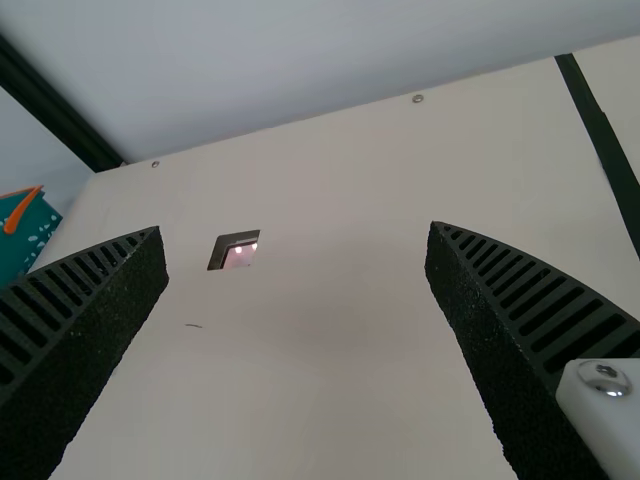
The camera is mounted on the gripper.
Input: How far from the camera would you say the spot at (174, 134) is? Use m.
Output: Approximately 0.700 m.
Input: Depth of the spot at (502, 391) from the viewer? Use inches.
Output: Approximately 3.1 in.
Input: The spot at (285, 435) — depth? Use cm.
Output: Approximately 31.7 cm.
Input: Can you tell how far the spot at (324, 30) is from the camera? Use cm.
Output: Approximately 52.1 cm.
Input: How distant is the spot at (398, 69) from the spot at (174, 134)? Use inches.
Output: Approximately 15.9 in.
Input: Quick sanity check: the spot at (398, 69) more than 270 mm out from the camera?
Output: Yes.
